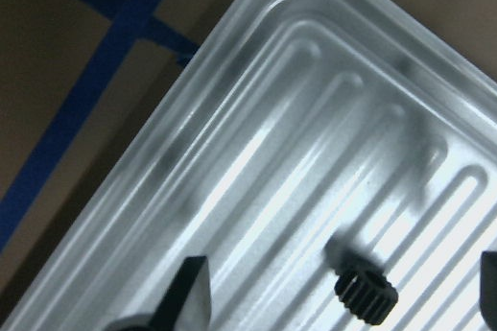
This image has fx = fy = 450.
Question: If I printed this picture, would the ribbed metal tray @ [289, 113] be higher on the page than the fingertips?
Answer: yes

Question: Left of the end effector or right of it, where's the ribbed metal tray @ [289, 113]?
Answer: left

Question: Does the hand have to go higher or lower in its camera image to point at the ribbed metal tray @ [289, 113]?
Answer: up

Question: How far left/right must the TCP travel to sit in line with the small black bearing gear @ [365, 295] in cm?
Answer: 0.8 centimetres to the right

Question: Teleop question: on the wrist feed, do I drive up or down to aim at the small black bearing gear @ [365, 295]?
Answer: down

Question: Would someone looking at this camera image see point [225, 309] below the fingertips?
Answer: yes

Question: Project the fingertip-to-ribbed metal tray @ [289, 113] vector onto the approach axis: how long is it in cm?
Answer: 1.1 centimetres

